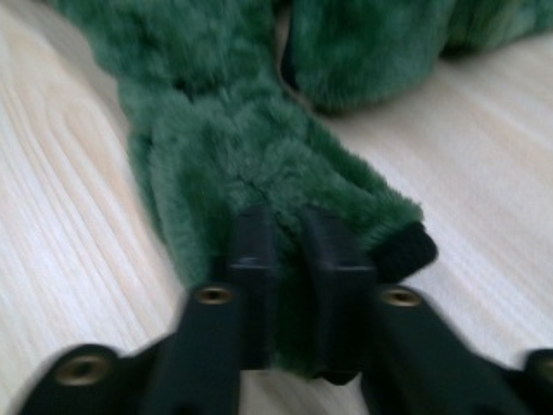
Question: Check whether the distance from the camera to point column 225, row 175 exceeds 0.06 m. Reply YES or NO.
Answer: YES

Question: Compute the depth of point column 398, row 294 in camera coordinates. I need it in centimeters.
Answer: The camera is 7.1 cm from point column 398, row 294.

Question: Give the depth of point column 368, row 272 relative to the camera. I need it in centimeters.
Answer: It's roughly 7.2 cm from the lens.

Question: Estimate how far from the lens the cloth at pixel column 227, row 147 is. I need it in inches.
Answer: Roughly 4.2 in from the viewpoint.

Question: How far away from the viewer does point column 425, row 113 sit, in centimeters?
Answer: Approximately 14.0 cm.

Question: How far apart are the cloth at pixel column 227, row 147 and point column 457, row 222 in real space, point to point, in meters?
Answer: They're about 0.077 m apart.

